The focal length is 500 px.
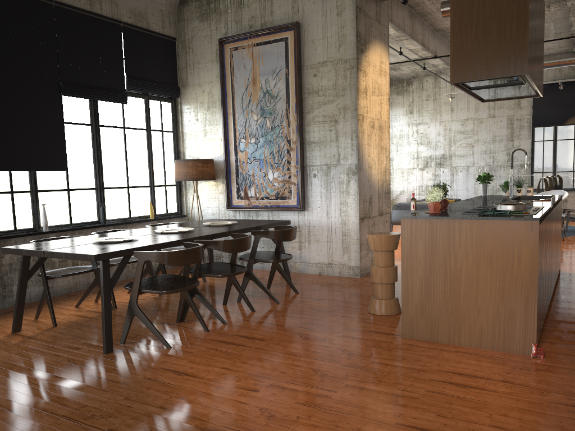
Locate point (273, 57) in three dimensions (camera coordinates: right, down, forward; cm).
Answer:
(-24, -297, 849)

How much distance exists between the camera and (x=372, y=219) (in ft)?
28.0

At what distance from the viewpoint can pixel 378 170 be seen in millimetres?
8723

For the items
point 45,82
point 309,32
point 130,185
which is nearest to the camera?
point 45,82

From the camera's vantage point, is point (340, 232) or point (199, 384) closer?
point (199, 384)

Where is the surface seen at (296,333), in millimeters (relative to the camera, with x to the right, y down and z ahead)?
(94, 1101, 5396)

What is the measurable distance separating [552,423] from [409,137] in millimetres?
16375

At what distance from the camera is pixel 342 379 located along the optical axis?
4137 mm

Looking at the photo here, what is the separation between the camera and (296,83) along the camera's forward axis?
824 centimetres

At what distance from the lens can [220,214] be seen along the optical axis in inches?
375

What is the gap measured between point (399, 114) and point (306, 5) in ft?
37.4

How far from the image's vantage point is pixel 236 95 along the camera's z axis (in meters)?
8.97

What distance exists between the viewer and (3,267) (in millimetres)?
6857

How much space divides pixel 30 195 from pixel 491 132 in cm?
1497

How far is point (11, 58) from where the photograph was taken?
6.89 metres

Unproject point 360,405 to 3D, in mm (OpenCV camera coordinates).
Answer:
(534, 1278, 3654)

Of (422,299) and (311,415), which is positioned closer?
(311,415)

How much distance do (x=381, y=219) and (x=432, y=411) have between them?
5.65 metres

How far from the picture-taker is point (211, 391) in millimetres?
3970

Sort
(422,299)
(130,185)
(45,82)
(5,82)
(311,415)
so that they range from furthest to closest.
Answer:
(130,185) > (45,82) > (5,82) > (422,299) > (311,415)

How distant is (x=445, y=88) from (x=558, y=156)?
4473mm

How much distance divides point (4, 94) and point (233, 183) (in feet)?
12.7

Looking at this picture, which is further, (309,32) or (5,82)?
(309,32)
